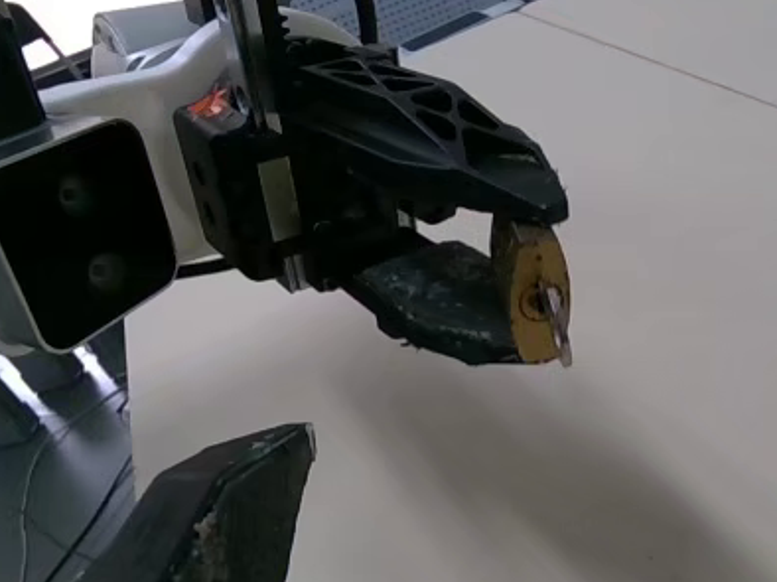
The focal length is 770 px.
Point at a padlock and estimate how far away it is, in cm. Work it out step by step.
Pixel: (531, 292)
Endpoints: (519, 225), (555, 359)
Apparent size = sqrt((555 - 519)**2 + (359 - 225)**2) = 139 px
True size ~ 2.6 cm
Depth = focal length * true size / apparent size = 770 * 2.6 / 139 = 14.4 cm
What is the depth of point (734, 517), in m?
0.241
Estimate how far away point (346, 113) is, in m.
0.156
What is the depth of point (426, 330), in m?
0.160
